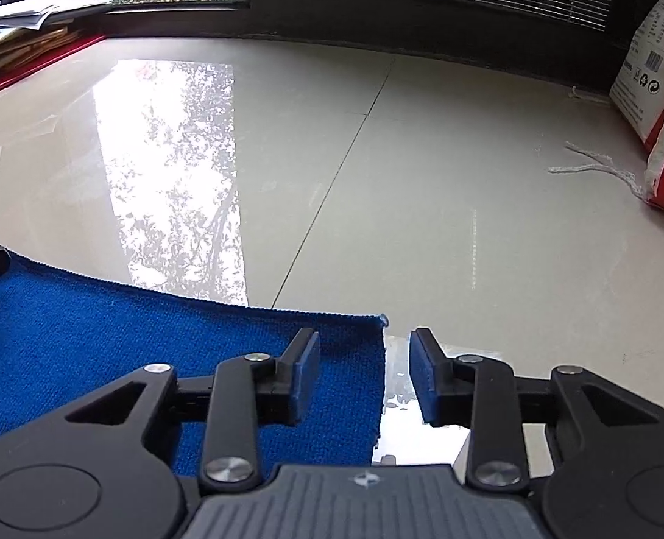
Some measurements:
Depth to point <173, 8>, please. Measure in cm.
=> About 71.6 centimetres
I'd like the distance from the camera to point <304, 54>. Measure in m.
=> About 0.640 metres
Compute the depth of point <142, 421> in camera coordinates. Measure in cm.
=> About 6.9 centimetres
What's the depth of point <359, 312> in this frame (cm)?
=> About 25.6 centimetres
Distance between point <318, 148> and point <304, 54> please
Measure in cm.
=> About 32.1 centimetres
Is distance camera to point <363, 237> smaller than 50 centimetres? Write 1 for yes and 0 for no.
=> 1
